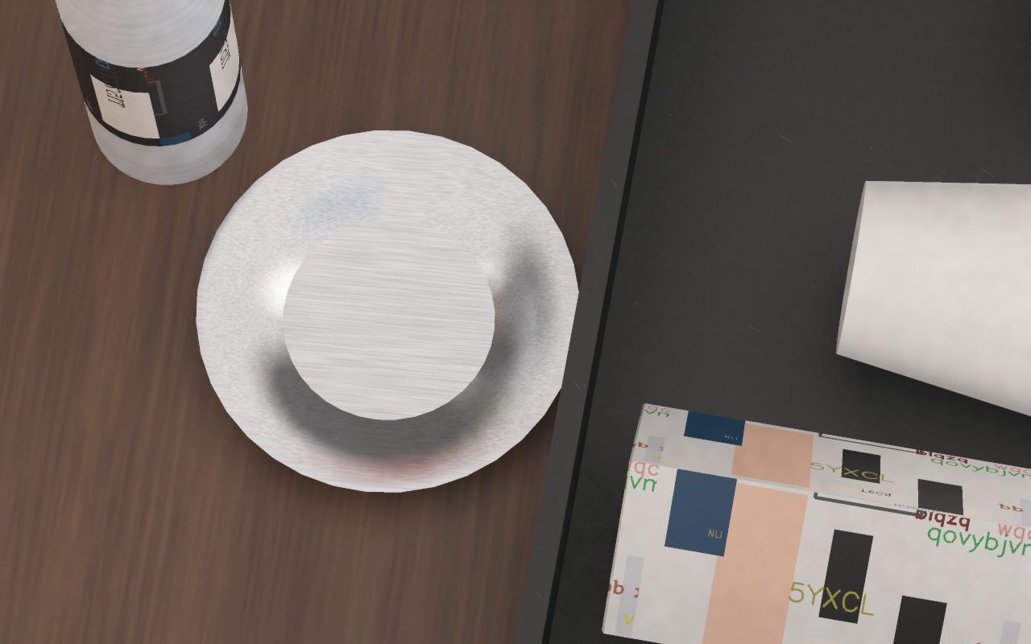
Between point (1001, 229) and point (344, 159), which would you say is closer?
point (1001, 229)

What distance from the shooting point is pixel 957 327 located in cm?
132.6

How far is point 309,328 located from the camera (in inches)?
55.16

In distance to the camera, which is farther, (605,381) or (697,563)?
(605,381)

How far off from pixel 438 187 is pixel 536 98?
2.20 inches

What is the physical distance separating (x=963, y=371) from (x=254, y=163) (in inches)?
11.21

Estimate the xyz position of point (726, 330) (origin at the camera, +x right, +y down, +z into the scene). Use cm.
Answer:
(7.9, 0.3, 140.2)

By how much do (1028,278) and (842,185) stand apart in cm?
12.2

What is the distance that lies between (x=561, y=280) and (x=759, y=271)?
0.248 ft

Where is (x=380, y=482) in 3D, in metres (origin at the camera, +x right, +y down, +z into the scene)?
(-0.049, 0.059, 1.370)

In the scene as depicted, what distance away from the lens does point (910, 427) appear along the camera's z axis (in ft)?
4.56

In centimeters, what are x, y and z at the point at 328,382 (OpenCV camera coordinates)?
(-6.9, 2.3, 139.4)

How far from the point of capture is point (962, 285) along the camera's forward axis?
52.06 inches

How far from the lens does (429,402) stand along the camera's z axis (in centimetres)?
139.2

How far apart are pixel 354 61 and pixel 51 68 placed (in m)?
0.12

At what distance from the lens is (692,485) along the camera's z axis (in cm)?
128.9

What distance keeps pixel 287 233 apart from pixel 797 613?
251 mm

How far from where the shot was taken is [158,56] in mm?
1308

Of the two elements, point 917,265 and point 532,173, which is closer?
point 917,265

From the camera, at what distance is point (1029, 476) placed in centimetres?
133.7

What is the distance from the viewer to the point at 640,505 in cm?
129.3
